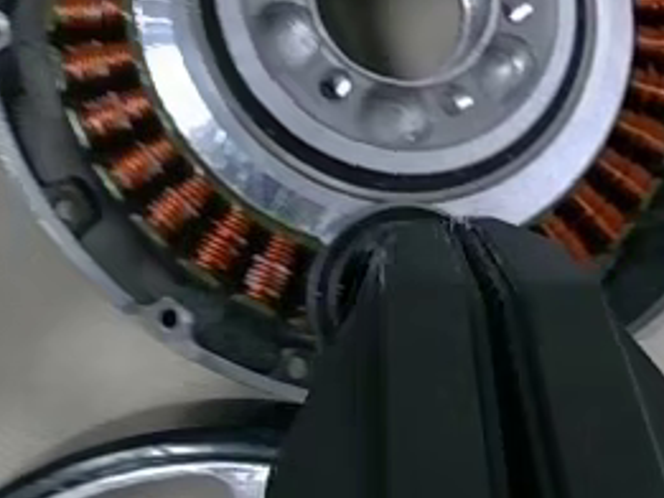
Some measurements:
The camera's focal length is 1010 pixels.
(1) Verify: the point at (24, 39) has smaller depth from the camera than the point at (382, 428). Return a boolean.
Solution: false
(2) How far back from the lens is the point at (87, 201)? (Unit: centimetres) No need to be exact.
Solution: 10 centimetres
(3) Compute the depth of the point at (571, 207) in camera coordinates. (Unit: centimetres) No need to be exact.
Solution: 11 centimetres
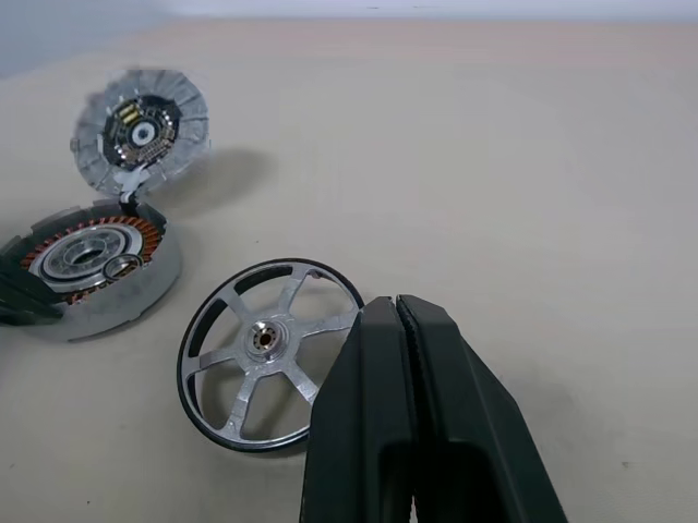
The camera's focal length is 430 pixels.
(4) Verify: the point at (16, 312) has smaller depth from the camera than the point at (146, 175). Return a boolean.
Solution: true
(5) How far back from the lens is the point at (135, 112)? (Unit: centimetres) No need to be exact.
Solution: 26 centimetres
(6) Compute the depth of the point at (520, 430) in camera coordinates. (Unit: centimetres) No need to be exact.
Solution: 6 centimetres
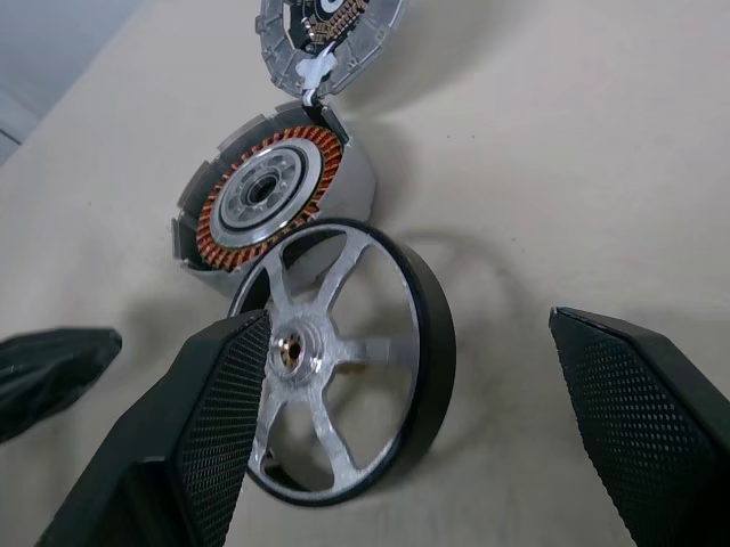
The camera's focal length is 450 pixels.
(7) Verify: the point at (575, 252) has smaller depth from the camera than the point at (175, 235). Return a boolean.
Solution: true
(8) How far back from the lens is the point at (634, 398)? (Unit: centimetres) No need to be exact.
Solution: 7 centimetres
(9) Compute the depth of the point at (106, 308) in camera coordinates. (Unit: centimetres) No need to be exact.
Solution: 24 centimetres
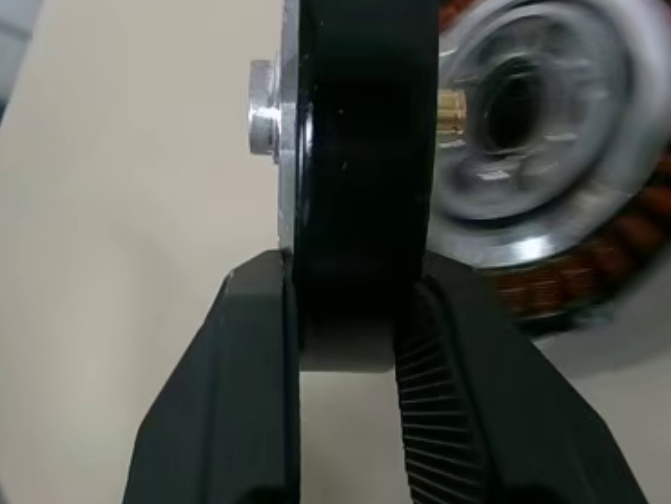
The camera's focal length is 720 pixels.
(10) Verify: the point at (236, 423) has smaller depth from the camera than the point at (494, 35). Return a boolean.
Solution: true
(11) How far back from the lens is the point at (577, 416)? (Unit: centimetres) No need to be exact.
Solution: 7 centimetres
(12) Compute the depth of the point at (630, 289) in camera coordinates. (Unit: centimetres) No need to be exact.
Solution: 12 centimetres
